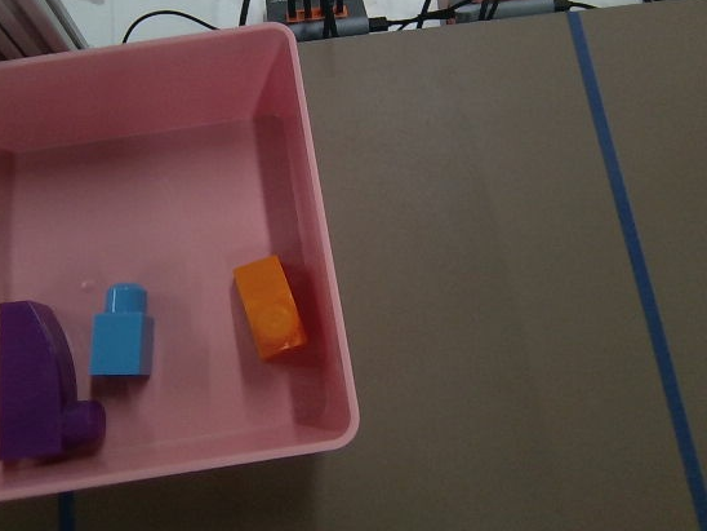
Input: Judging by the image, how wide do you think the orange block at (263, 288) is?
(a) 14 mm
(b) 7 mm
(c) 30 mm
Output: (c)
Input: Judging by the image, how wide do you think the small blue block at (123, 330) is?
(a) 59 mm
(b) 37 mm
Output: (b)
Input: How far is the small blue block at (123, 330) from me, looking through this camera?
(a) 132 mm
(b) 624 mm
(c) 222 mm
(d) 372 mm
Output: (d)
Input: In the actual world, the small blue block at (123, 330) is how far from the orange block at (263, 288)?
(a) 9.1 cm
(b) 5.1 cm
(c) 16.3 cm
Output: (a)
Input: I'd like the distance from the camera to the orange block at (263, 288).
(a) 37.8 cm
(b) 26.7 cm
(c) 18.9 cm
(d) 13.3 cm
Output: (a)
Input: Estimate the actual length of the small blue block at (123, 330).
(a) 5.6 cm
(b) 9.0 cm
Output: (a)
